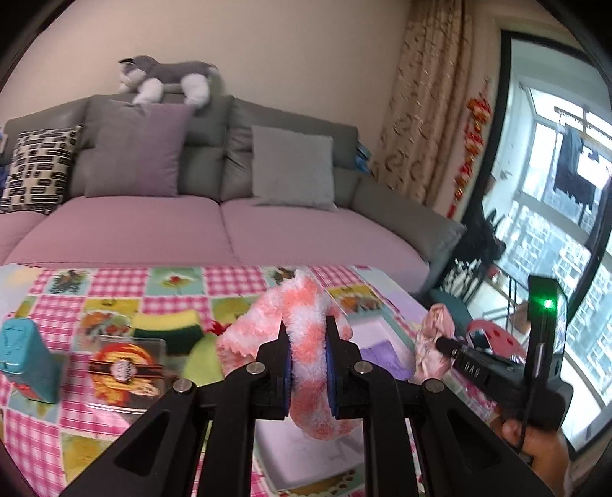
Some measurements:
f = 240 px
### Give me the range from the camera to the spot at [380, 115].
The depth is 149.2 cm.

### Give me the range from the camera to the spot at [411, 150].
The depth is 126.1 cm.

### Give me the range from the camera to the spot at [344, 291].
The depth is 52.3 cm.

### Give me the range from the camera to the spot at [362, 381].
The depth is 7.1 cm.

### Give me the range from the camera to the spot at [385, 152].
The depth is 157.9 cm.

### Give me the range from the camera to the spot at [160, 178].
The depth is 70.9 cm.

